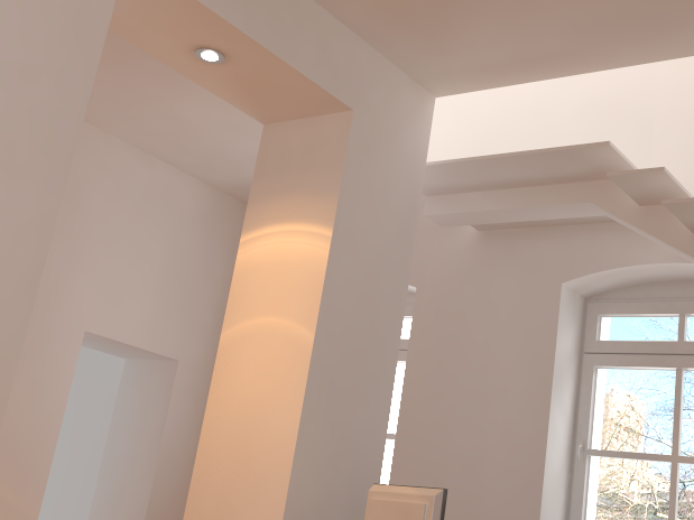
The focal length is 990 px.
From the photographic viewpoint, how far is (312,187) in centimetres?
511

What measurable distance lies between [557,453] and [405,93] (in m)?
2.39

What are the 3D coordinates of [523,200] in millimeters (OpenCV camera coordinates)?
(1035, -353, 5808)

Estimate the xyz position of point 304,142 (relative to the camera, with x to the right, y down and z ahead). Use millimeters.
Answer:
(-225, -621, 5248)

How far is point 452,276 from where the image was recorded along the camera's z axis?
677 centimetres

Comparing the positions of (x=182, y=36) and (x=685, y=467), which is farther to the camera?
(x=685, y=467)

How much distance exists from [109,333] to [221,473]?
2.55 m

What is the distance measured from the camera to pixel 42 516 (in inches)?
338

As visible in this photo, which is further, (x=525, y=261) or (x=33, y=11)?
(x=525, y=261)

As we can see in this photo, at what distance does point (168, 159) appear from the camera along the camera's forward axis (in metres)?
7.51

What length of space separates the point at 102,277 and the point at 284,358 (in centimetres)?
267

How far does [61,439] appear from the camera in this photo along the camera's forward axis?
28.7 feet

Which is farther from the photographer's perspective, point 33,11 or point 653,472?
point 653,472

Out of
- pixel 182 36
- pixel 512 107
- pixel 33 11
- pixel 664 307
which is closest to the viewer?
pixel 33 11

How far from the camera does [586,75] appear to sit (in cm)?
661

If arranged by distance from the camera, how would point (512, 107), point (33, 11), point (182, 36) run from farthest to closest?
point (512, 107) > point (182, 36) > point (33, 11)

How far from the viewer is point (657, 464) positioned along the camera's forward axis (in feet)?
25.2

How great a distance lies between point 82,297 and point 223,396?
2320 mm

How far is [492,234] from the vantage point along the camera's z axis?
668cm

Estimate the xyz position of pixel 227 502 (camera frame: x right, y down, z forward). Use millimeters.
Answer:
(-566, 1145, 4798)

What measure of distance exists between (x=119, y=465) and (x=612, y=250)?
13.2ft

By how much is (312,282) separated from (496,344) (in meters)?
1.93

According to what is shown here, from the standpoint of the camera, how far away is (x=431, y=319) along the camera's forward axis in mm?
6773
